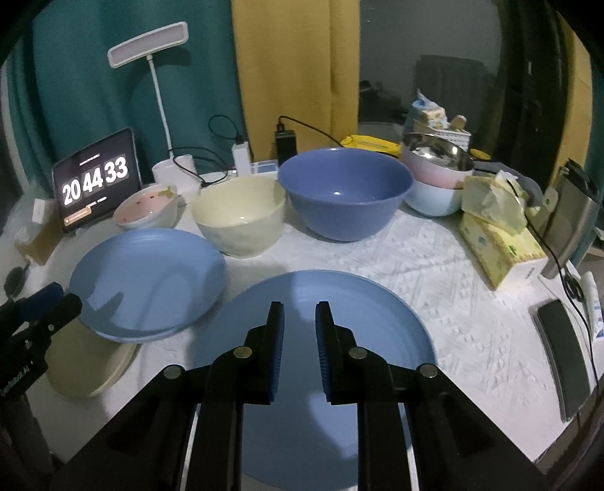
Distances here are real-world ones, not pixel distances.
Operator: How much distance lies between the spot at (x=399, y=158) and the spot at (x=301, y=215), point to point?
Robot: About 6.7 inches.
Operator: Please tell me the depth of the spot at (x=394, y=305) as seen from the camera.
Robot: About 7.4 inches.
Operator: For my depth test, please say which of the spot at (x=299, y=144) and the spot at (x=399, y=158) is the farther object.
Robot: The spot at (x=299, y=144).
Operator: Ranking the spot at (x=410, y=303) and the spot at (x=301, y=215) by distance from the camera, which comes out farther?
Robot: The spot at (x=301, y=215).
